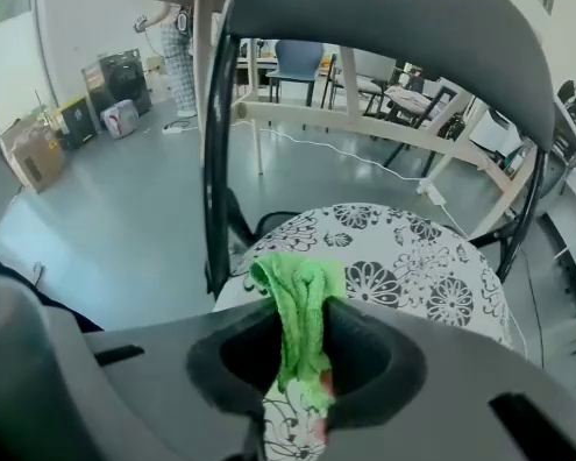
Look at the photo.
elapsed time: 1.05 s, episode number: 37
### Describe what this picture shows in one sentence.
A gripper with dark fingers and a green cloth between them is over a chair with a black-and-white floral seat, in a room with a grey floor, other chairs and a person standing in the background.

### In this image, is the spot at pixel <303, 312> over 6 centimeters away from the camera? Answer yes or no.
yes

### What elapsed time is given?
1.05 s

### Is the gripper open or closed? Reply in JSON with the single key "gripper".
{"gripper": "closed"}

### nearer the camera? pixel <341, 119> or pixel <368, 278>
pixel <368, 278>

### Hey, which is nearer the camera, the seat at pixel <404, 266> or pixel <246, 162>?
the seat at pixel <404, 266>

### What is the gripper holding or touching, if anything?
It is holding a bright green cloth.

